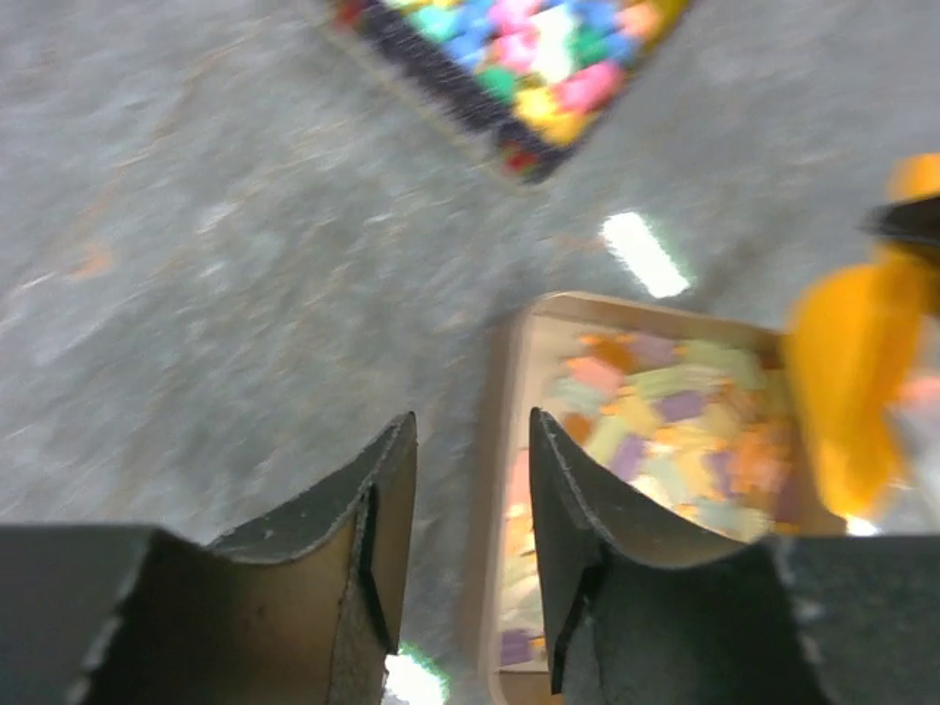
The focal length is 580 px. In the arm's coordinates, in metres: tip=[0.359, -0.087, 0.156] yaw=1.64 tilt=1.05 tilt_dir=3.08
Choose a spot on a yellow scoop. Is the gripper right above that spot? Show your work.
Yellow scoop: at (849, 345)
Going straight down, the gripper lands at: (411, 436)
Gap right in the picture ≈ 0.180 m
Gap up in the picture ≈ 0.037 m
Picture right, in the arm's axes = (cos(yaw), sin(yaw)) = (cos(1.64), sin(1.64)) = (-0.069, 0.998)
Picture up, in the arm's axes = (-sin(yaw), cos(yaw)) = (-0.998, -0.069)
Move = gap right * picture right + gap up * picture up = 0.180 * (-0.069, 0.998) + 0.037 * (-0.998, -0.069) = (-0.049, 0.177) m
Target = tip + move = (0.359, -0.087) + (-0.049, 0.177) = (0.310, 0.090) m
Distance to move = sqrt((-0.049)^2 + 0.177^2) = 0.184 m
Lined up (within 0.02 m)? 0.184 >= 0.02, so no
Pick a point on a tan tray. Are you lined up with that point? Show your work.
Tan tray: at (573, 309)
Going straight down, the gripper lands at: (411, 436)
Gap right in the picture ≈ 0.077 m
Gap up in the picture ≈ 0.062 m
Picture right, in the arm's axes = (cos(yaw), sin(yaw)) = (cos(1.64), sin(1.64)) = (-0.069, 0.998)
Picture up, in the arm's axes = (-sin(yaw), cos(yaw)) = (-0.998, -0.069)
Move = gap right * picture right + gap up * picture up = 0.077 * (-0.069, 0.998) + 0.062 * (-0.998, -0.069) = (-0.067, 0.073) m
Target = tip + move = (0.359, -0.087) + (-0.067, 0.073) = (0.292, -0.014) m
Distance to move = sqrt((-0.067)^2 + 0.073^2) = 0.099 m
Lined up (within 0.02 m)? 0.099 >= 0.02, so no
